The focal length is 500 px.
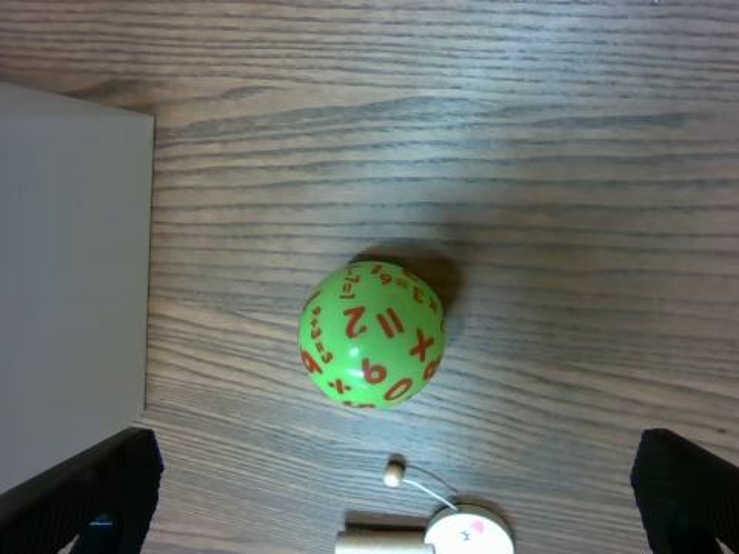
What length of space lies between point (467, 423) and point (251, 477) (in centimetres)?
14.4

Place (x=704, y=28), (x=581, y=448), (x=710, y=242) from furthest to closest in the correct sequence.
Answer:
1. (x=581, y=448)
2. (x=710, y=242)
3. (x=704, y=28)

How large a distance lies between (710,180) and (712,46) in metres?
0.053

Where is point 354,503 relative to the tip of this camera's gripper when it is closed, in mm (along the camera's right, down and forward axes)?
(-12, 103, 207)

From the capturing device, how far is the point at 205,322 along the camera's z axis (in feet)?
0.952

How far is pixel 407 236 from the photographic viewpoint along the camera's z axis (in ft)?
0.800

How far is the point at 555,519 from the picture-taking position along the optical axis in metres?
0.270

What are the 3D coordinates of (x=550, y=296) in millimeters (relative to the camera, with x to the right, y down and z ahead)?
(86, 9, 234)

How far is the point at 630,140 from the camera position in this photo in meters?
0.206

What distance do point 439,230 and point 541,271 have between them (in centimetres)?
5.2

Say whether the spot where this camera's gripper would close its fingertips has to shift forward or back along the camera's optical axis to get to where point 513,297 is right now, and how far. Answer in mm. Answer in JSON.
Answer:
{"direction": "forward", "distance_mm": 144}

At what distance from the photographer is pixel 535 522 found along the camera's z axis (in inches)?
10.77

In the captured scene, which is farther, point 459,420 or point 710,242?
point 459,420

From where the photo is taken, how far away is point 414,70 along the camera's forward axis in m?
0.220

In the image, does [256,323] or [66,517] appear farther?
[256,323]

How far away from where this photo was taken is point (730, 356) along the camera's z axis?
22.0 centimetres

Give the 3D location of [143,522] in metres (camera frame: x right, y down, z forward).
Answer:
(-0.041, 0.045, 0.093)

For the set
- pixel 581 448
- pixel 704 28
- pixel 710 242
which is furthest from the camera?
pixel 581 448

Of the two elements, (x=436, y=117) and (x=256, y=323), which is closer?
(x=436, y=117)

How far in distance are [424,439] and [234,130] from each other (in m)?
0.192

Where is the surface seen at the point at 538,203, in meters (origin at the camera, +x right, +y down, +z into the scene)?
(0.077, -0.033, 0.223)

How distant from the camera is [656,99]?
0.652 feet

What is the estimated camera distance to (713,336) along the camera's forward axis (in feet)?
0.722

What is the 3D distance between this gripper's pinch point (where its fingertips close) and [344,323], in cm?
10.5

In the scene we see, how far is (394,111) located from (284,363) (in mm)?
150

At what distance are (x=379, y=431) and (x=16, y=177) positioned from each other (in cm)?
20.7

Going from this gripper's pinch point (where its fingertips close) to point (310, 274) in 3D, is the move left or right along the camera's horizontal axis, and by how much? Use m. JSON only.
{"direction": "left", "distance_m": 0.034}
